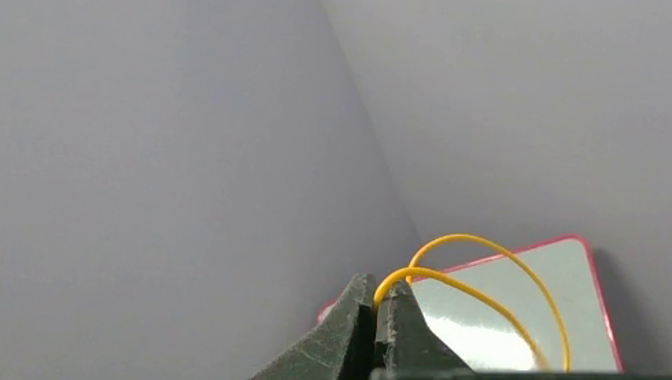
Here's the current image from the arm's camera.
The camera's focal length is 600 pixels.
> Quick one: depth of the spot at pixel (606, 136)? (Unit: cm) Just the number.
69.1
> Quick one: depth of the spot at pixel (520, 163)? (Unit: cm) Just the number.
81.7
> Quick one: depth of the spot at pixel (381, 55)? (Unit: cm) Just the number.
93.8
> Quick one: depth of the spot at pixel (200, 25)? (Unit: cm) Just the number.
85.2
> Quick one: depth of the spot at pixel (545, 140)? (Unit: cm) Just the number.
76.5
